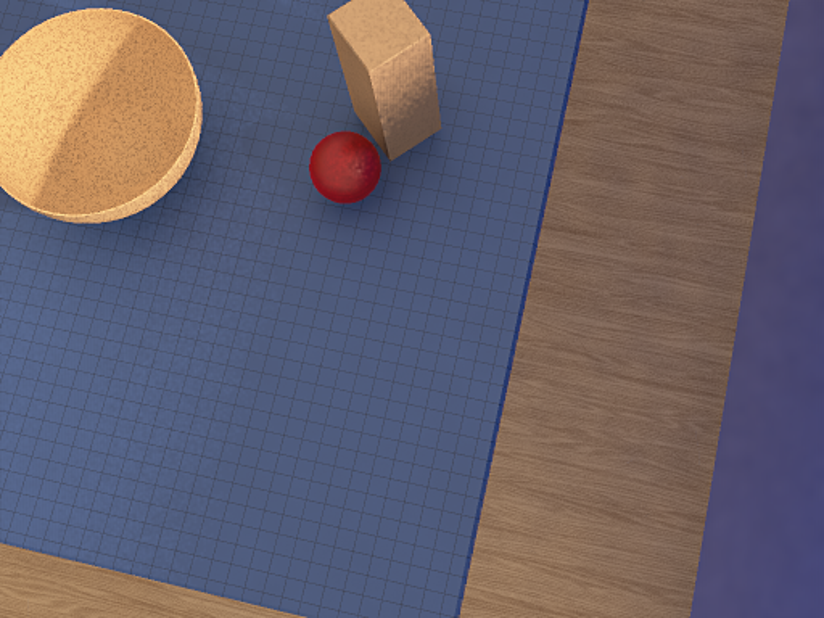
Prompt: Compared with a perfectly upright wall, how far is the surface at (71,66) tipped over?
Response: 40 deg.

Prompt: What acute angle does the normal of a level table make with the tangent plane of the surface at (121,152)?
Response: 90 deg.

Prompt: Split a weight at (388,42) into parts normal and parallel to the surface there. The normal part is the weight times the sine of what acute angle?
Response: 90 deg.

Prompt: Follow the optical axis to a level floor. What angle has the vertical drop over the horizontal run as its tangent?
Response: 74 deg.

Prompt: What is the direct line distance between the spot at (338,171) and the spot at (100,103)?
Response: 17.5 cm.

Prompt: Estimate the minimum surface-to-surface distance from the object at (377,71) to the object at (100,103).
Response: 8.5 cm.

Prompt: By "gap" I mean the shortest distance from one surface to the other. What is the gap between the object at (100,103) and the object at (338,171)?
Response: 6.6 cm.

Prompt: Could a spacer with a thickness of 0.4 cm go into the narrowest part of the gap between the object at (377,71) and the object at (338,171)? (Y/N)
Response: Y.

